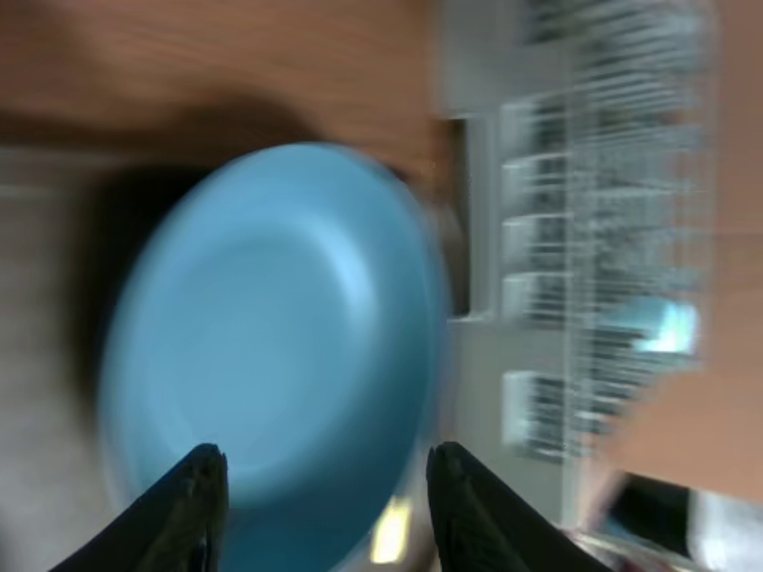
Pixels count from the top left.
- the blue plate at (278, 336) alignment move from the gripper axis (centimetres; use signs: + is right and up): [-2.3, -7.2]
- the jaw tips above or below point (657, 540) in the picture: above
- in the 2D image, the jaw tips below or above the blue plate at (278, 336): below
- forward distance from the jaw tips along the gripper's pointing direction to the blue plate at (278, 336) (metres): 0.165
